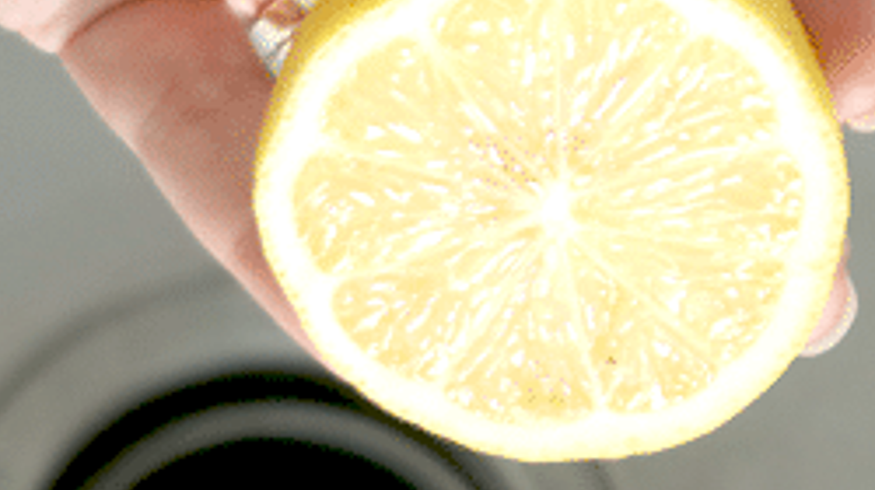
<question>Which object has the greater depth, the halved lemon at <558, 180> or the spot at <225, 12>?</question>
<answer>Looks like the spot at <225, 12>.</answer>
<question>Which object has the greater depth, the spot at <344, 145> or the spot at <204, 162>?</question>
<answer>Looks like the spot at <204, 162>.</answer>
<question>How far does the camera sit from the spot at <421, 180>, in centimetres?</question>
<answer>The spot at <421, 180> sits about 31.5 centimeters away.</answer>
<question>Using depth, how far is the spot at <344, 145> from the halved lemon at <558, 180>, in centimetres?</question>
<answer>The distance is about 2.6 centimeters.</answer>
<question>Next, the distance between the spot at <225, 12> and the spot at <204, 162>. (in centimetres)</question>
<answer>Around 3.0 centimeters.</answer>
